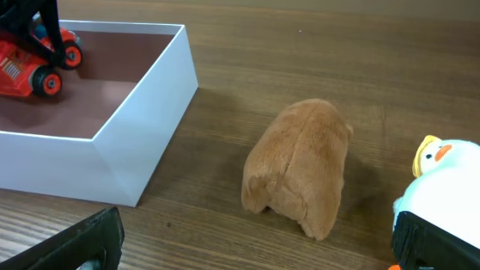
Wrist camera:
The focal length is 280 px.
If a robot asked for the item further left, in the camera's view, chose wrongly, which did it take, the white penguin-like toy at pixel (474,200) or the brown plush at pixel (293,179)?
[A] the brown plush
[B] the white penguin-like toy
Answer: B
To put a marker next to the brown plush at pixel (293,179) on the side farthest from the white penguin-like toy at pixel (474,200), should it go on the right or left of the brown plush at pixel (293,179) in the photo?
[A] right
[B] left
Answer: B
